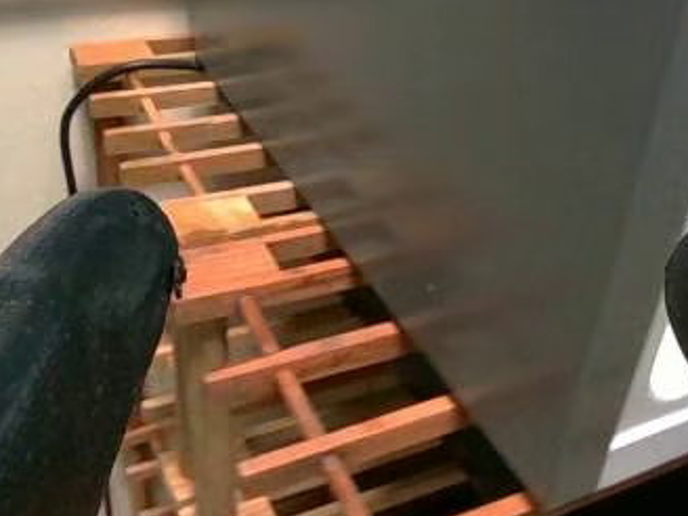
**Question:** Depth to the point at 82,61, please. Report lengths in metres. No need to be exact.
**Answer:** 0.56 metres

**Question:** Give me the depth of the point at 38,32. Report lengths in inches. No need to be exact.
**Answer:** 22 inches

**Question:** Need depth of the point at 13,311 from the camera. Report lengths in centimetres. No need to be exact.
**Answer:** 7 centimetres

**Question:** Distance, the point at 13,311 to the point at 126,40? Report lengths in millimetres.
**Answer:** 553 millimetres

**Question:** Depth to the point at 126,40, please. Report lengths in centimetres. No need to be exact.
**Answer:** 58 centimetres

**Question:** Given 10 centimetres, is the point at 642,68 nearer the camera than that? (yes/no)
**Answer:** No

